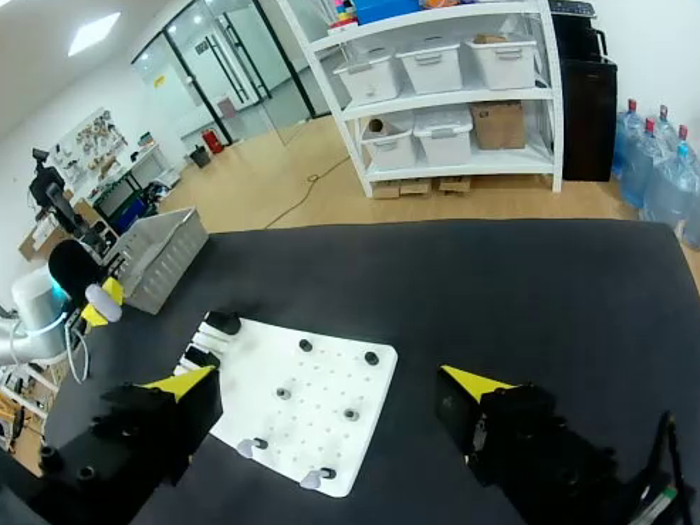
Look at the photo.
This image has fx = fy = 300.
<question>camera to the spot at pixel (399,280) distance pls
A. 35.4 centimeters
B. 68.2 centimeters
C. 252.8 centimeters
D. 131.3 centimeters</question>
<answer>A.</answer>
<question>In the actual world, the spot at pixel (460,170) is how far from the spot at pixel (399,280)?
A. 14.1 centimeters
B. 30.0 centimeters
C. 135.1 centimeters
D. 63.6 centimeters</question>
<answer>C.</answer>
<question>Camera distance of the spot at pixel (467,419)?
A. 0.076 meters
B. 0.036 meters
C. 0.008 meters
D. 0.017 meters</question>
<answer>A.</answer>
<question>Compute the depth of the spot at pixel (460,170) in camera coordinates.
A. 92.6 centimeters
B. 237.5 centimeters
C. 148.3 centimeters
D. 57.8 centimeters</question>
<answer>C.</answer>
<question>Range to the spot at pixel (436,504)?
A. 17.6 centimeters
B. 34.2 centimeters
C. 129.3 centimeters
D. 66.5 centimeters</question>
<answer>A.</answer>
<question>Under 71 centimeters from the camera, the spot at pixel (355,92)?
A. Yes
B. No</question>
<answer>B.</answer>
